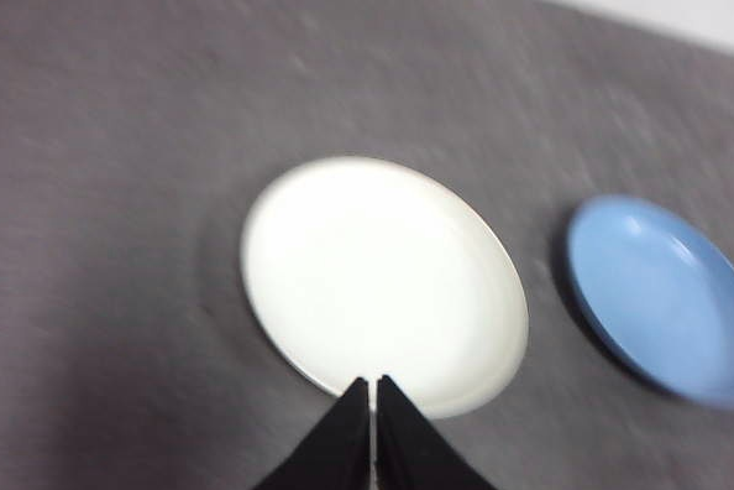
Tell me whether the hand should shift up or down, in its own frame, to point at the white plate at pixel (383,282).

down

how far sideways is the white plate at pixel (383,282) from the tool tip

right: 0.2 in

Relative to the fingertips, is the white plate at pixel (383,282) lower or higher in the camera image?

higher

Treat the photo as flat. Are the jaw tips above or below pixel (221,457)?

above

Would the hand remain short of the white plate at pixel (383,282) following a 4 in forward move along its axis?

yes

